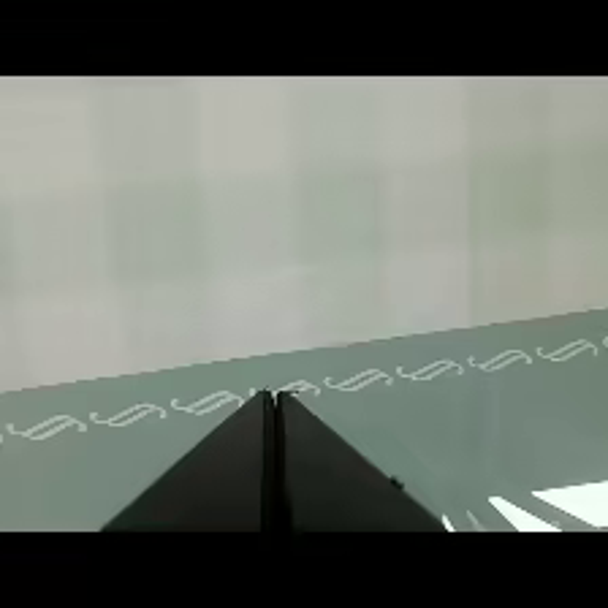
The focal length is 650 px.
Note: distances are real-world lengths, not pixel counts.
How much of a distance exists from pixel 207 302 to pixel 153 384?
0.143ft

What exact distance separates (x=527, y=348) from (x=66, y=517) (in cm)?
22.9

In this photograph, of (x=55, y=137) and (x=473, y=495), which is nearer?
(x=55, y=137)

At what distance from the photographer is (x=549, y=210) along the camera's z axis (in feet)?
0.977

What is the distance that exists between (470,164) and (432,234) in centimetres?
3.4

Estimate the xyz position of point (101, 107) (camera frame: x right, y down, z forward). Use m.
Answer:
(-0.070, -0.081, 0.253)

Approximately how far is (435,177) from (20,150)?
17.1cm

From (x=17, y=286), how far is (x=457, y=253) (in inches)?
7.48

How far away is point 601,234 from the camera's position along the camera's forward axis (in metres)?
0.305

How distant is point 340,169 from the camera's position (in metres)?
0.276

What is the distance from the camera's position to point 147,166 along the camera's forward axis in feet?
0.860

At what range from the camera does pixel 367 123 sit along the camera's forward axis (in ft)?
0.896

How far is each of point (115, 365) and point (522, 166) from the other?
0.653ft

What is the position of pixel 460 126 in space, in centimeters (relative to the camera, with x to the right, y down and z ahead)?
(7.6, -8.1, 28.0)

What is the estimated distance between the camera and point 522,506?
334 millimetres

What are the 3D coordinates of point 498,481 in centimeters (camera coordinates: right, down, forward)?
(10.8, 8.5, 32.9)

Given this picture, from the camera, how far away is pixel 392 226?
11.28 inches

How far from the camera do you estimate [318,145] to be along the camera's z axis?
272 mm

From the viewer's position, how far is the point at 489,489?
1.079 feet
